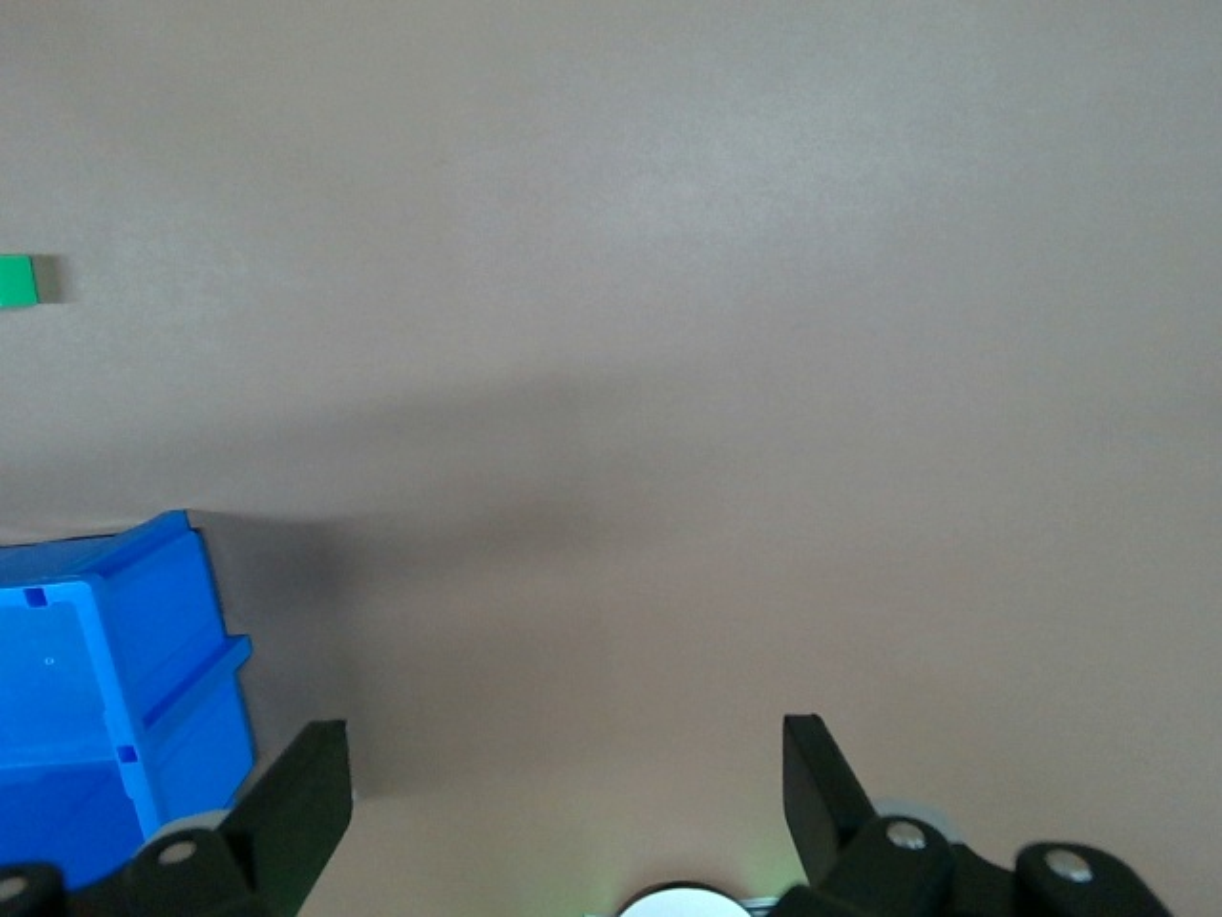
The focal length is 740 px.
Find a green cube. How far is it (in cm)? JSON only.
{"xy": [20, 287], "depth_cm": 54.2}
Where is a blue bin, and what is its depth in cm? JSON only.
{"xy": [125, 734], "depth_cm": 48.3}
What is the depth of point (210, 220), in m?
0.543
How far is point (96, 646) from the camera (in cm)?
47.2
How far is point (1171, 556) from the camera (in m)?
0.586
